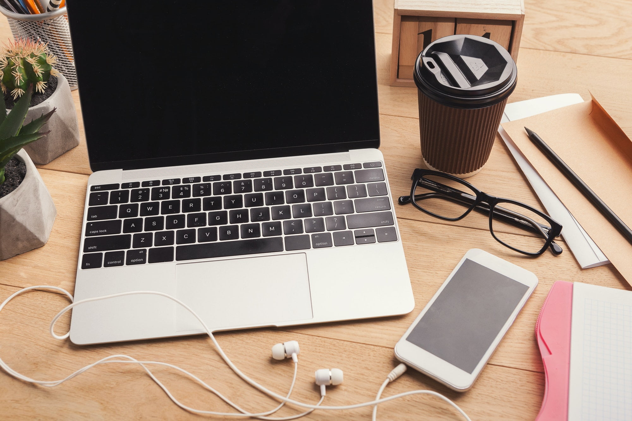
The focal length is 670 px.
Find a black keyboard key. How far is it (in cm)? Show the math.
Pixel: (227, 249)
Edge pixels: (175, 253), (282, 244)
Apparent size = √((282 - 175)² + (253 - 244)²) = 107 px
Real size ≈ 9.1 cm
Depth = focal length × real size / apparent size = 670 × 9.1 / 107 = 57.0 cm
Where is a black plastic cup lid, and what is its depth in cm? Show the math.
Pixel: (465, 71)
Edge pixels: (414, 69), (515, 75)
Apparent size = √((515 - 414)² + (75 - 69)²) = 101 px
Real size ≈ 8.6 cm
Depth = focal length × real size / apparent size = 670 × 8.6 / 101 = 57.0 cm
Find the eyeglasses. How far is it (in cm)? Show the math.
Pixel: (498, 211)
Edge pixels: (410, 178), (561, 248)
Apparent size = √((561 - 410)² + (248 - 178)²) = 166 px
Real size ≈ 15.0 cm
Depth = focal length × real size / apparent size = 670 × 15.0 / 166 = 60.5 cm
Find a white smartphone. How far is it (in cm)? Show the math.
Pixel: (465, 319)
Edge pixels: (422, 372), (512, 263)
Apparent size = √((512 - 422)² + (372 - 263)²) = 141 px
Real size ≈ 11.1 cm
Depth = focal length × real size / apparent size = 670 × 11.1 / 141 = 52.7 cm
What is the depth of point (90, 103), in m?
0.601
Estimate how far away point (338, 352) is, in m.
0.529
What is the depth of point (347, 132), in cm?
62.5
